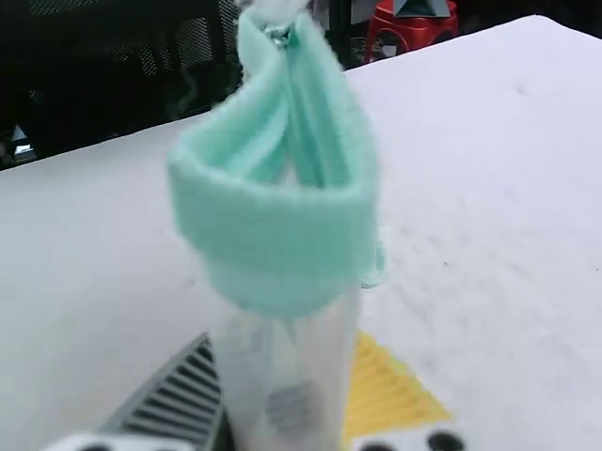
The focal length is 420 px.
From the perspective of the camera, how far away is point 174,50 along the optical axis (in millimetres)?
555

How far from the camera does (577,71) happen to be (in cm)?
53.6

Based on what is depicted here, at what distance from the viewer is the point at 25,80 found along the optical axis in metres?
0.511

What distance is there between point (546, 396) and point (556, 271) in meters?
0.103

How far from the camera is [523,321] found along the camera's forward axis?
284 mm

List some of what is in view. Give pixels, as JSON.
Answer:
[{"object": "pouch", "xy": [282, 394]}]

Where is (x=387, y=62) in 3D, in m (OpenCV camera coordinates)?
(0.117, -0.223, 0.576)

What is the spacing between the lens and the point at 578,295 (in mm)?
296

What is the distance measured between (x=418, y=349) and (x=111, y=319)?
210 mm

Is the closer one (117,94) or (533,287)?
(533,287)

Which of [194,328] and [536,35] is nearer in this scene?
[194,328]

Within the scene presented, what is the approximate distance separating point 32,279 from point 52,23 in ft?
0.981

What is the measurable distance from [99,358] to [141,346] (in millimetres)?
27

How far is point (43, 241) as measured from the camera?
1.176ft

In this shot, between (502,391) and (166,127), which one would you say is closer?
(502,391)

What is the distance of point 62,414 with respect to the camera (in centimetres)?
25.3

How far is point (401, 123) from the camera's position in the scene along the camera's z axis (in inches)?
18.35

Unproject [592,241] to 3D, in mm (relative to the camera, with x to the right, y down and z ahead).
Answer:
(227, 11, 331)
